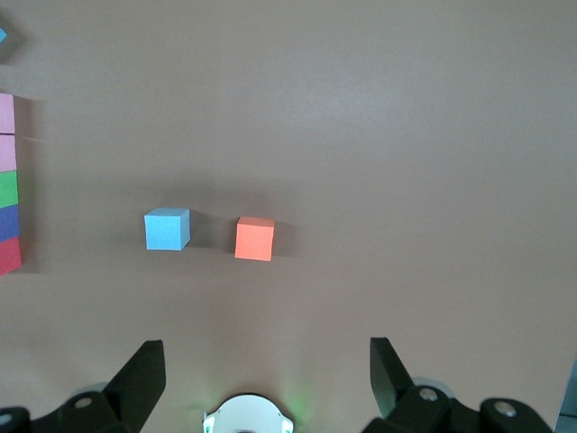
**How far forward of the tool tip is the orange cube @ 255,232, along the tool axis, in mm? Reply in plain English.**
Along where the gripper points, the separation between its tips and the orange cube @ 255,232 is 424 millimeters.

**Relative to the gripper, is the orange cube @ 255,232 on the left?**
yes

